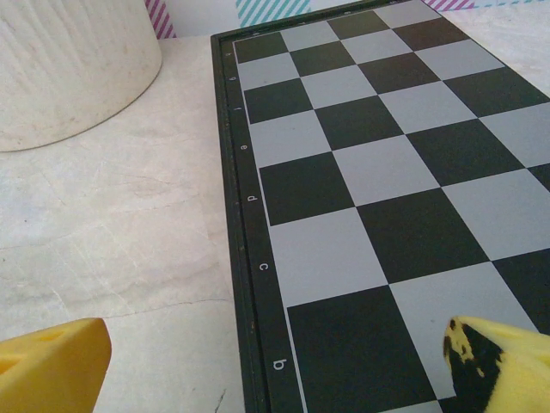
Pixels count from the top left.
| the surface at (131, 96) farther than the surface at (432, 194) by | 17 cm |
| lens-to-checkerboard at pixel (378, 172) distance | 16 cm |
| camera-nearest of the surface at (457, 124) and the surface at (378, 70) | the surface at (457, 124) |
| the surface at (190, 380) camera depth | 15 cm |
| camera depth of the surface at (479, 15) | 33 cm |
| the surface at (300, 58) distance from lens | 25 cm |
